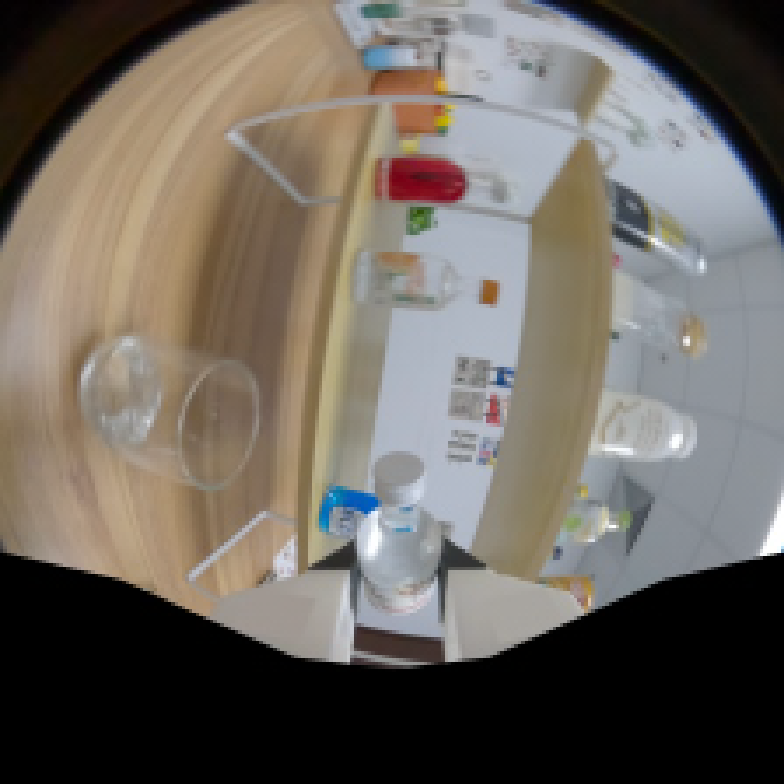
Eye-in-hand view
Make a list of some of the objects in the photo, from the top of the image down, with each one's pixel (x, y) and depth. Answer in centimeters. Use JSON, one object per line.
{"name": "red bottle", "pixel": [428, 180], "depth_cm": 17.6}
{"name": "wooden shelf", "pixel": [568, 313], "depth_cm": 19.7}
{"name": "wooden shelf", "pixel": [348, 376], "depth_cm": 22.7}
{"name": "clear drinking glass", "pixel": [183, 414], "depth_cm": 9.6}
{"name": "light blue bottle", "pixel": [341, 509], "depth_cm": 20.7}

